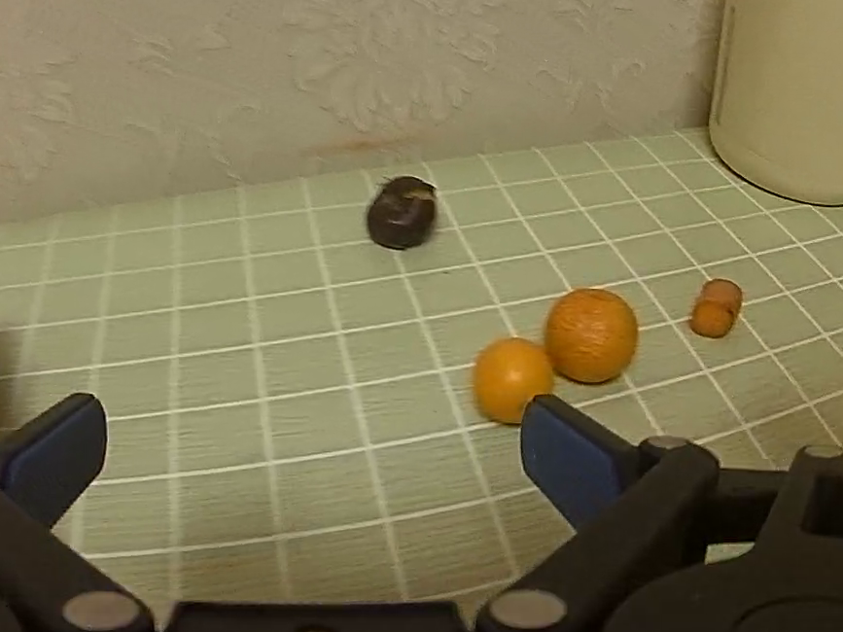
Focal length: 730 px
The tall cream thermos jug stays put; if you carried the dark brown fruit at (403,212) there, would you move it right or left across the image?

right

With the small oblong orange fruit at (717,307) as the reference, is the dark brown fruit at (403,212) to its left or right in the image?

left

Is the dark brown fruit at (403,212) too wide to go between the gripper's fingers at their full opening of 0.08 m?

no

